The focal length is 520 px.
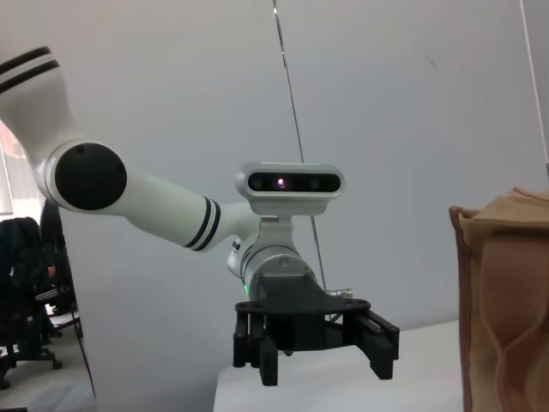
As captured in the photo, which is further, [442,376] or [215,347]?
[215,347]

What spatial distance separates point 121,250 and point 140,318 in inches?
4.41

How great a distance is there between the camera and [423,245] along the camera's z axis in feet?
2.786

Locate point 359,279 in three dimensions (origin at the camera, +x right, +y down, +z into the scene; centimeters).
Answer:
(13.0, 11.7, 84.4)

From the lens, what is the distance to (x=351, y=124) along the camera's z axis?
831mm

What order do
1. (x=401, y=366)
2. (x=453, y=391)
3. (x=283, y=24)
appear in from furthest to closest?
1. (x=283, y=24)
2. (x=401, y=366)
3. (x=453, y=391)

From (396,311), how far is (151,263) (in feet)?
1.325

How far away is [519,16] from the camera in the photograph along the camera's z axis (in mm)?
844

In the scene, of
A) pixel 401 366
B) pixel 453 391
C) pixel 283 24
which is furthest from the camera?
pixel 283 24

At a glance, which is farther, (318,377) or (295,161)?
(295,161)

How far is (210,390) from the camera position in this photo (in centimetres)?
83.8

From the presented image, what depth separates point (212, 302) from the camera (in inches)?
32.94

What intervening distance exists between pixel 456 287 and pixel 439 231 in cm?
9.7

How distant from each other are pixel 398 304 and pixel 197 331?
32.8 centimetres

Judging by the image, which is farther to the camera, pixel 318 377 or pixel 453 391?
pixel 318 377

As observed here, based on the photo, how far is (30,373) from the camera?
246.5 cm

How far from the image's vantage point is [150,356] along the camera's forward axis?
83.1 cm

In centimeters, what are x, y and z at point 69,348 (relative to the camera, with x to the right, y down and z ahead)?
(-112.7, 75.2, 280.1)

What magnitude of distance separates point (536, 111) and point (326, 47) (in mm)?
358

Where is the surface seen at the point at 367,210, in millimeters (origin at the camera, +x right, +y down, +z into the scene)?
(141, 6, 840)

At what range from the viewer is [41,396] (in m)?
2.102

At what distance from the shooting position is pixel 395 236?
2.772 feet

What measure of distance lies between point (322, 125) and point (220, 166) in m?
0.174
